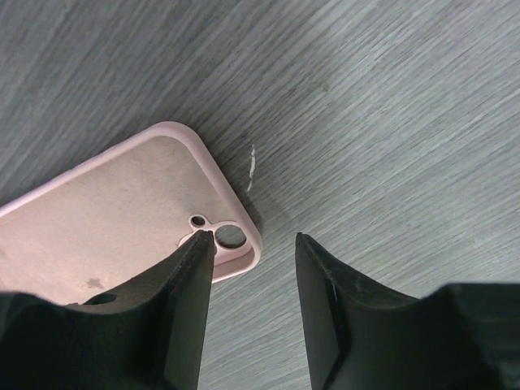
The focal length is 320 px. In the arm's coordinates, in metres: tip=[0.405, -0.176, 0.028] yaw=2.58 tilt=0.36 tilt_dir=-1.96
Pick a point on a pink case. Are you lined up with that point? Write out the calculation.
Pink case: at (112, 215)
Spot straight below the gripper: (254, 224)
Offset right in the image ≈ -0.070 m
Offset up in the image ≈ 0.004 m
Image right, in the arm's axes = (cos(yaw), sin(yaw)) = (cos(2.58), sin(2.58)) = (-0.846, 0.533)
Image up, in the arm's axes = (-sin(yaw), cos(yaw)) = (-0.533, -0.846)
Move = offset right · image right + offset up · image up = -0.070 · (-0.846, 0.533) + 0.004 · (-0.533, -0.846) = (0.057, -0.041) m
Goal = tip + move = (0.405, -0.176) + (0.057, -0.041) = (0.462, -0.217) m
Distance to move = √(0.057² + (-0.041)²) = 0.070 m
Lined up (within 0.02 m)? 0.070 ≥ 0.02, so no
